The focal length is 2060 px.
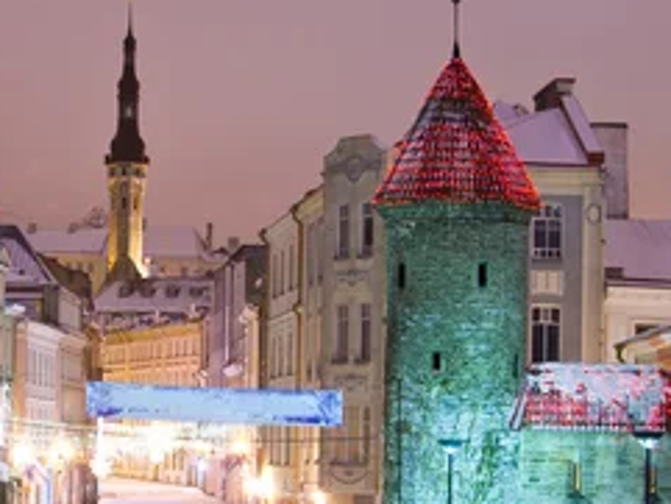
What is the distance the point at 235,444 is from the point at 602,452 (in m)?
40.6

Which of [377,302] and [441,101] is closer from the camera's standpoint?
[441,101]

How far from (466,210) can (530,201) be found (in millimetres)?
1448

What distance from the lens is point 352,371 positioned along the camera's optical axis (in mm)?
54856

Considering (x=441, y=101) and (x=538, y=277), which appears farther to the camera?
(x=538, y=277)

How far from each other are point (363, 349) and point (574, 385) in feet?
48.4

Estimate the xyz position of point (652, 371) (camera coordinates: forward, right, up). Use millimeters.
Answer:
(41061, 6208, -2360)

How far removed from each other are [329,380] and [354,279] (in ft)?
9.34

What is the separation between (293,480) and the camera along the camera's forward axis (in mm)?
57850

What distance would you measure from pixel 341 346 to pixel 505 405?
52.3 feet

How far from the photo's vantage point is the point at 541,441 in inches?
1584

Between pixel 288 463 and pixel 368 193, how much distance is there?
30.1 ft

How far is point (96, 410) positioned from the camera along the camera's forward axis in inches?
1764

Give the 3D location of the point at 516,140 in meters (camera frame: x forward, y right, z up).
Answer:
(53.88, 4.65, 2.87)

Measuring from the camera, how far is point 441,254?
40.6 meters

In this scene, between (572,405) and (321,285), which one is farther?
(321,285)

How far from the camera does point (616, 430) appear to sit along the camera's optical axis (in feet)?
131

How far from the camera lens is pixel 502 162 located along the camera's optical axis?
41.2 m

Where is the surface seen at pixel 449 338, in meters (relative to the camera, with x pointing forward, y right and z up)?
(40.34, 2.21, -1.68)

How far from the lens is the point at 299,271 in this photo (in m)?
61.8

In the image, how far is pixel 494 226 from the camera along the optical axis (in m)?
40.9
